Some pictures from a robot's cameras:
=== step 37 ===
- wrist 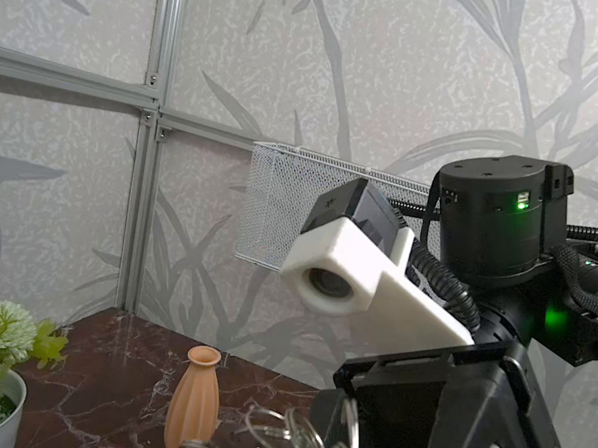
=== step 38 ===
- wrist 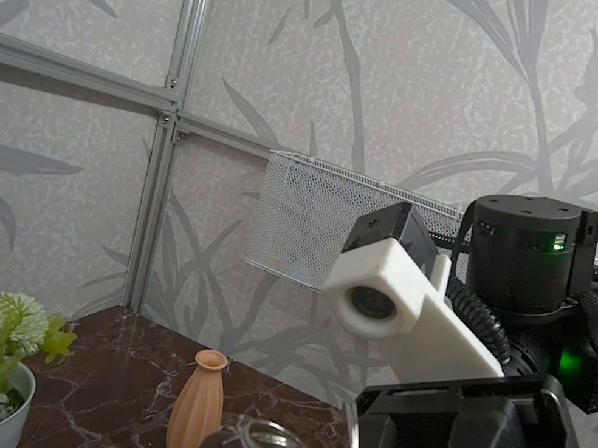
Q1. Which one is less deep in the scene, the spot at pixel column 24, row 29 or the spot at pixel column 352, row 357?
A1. The spot at pixel column 24, row 29

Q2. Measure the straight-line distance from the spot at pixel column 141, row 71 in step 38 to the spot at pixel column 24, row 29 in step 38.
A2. 19.7 cm

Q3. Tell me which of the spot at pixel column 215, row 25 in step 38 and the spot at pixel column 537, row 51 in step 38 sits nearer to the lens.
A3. The spot at pixel column 537, row 51 in step 38

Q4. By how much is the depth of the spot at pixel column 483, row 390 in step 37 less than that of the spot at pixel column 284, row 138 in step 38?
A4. 63.3 cm

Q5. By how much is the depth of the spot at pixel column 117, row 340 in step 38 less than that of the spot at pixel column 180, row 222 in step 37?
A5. 11.7 cm

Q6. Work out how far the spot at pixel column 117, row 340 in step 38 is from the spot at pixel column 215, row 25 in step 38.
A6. 55.4 cm

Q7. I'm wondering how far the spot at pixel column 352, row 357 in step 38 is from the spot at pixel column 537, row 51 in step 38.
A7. 57.5 cm

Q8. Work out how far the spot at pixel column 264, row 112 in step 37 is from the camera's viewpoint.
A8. 77.1 cm

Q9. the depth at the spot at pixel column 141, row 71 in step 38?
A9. 76.2 cm

